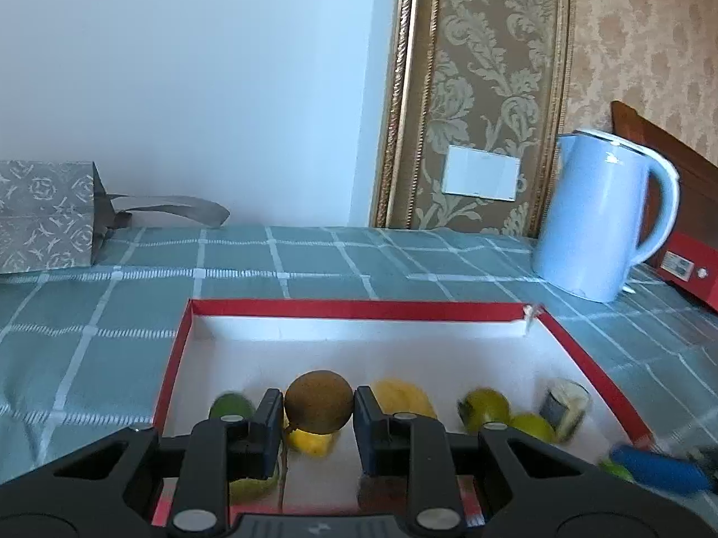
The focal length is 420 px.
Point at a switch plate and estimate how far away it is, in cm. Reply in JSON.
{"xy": [477, 173], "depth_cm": 72.3}
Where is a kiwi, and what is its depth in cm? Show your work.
Position in the image: (320, 396)
Edge pixels: (318, 370), (318, 434)
Size in the image = 434 − 370 = 64 px
Real size ≈ 2.4 cm
Distance = focal length × real size / size in the image = 420 × 2.4 / 64 = 15.8 cm
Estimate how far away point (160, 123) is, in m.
0.638
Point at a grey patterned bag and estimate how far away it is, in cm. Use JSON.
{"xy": [18, 216], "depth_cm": 36.7}
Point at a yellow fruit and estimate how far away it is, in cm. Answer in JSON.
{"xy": [397, 396], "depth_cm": 24.0}
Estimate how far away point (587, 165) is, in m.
0.464
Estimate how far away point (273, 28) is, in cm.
60.7
